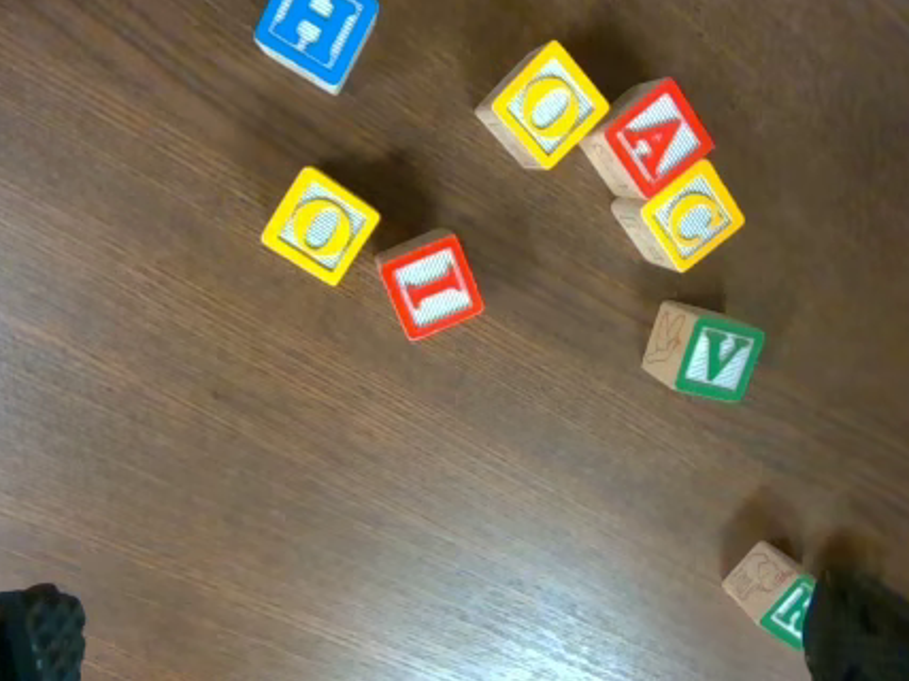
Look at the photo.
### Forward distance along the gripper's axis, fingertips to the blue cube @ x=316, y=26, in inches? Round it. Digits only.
7

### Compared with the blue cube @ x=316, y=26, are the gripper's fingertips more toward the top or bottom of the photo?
bottom

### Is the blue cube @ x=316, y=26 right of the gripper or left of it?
left

